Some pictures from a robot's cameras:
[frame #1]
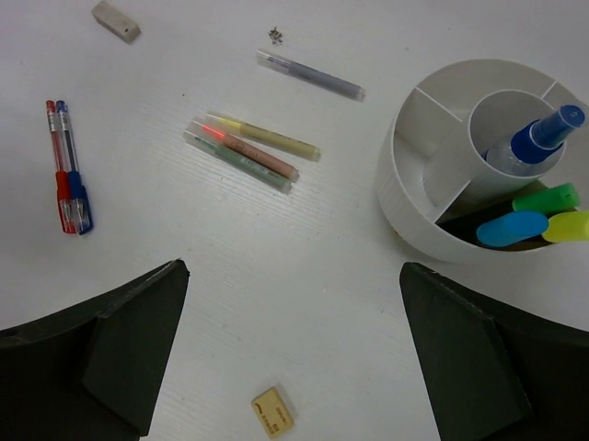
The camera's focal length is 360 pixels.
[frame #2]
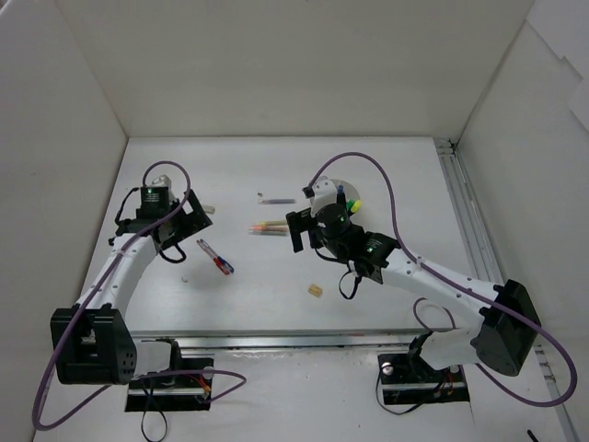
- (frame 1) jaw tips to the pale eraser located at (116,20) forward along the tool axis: 33 cm
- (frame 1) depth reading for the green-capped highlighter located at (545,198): 23 cm
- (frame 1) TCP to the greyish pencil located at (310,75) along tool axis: 27 cm
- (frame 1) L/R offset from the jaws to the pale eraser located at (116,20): 19 cm to the left
